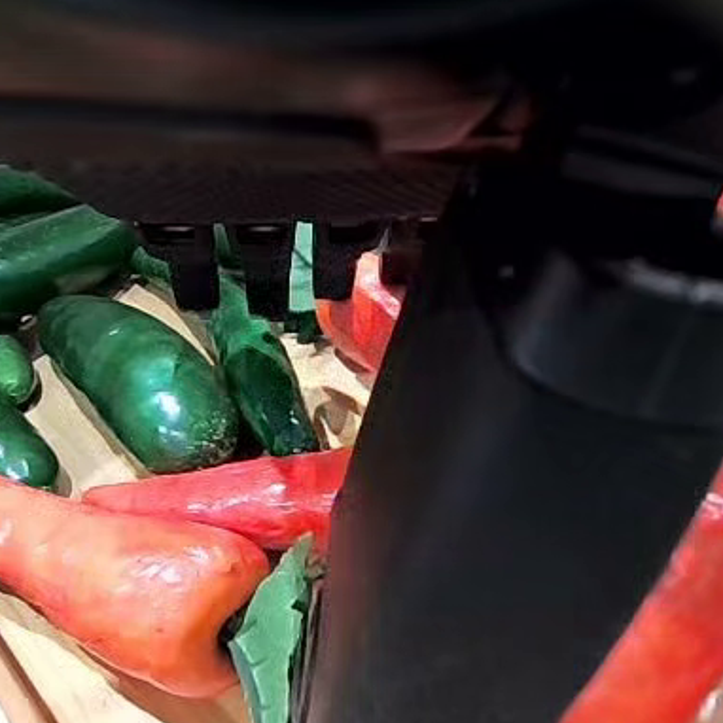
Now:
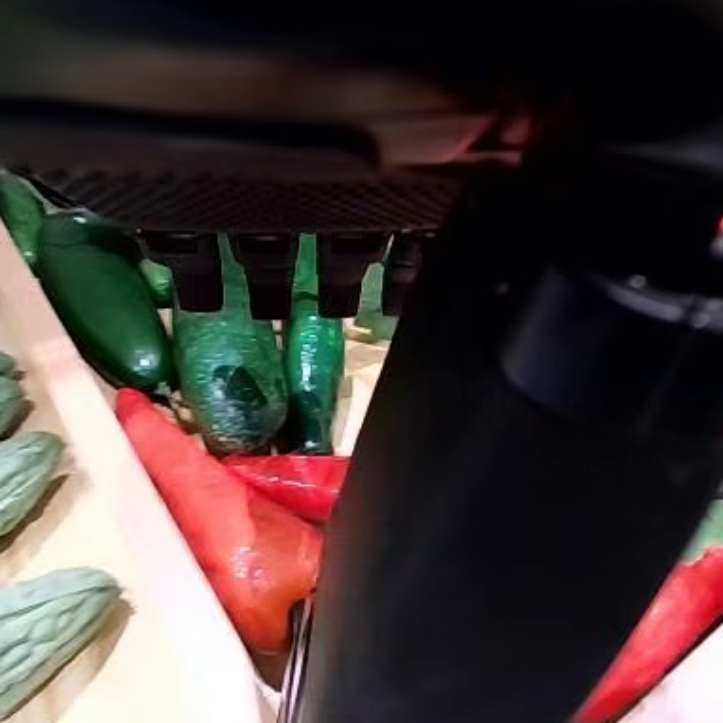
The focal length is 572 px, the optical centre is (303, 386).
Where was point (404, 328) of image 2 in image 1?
on the gripper
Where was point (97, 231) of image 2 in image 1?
out of view
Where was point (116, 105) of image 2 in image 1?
on the gripper
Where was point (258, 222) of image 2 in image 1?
on the gripper
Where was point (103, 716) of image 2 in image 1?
out of view
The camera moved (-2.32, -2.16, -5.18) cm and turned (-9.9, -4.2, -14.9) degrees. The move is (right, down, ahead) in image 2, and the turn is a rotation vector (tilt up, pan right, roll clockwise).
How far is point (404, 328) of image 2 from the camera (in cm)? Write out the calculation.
Match in image 1: it moves with the camera, so can't triangulate
Depth by eye ≈ 6.7 cm
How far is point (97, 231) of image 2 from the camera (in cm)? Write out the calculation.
Match in image 1: out of view, so can't triangulate
Depth by eye ≈ 31.9 cm
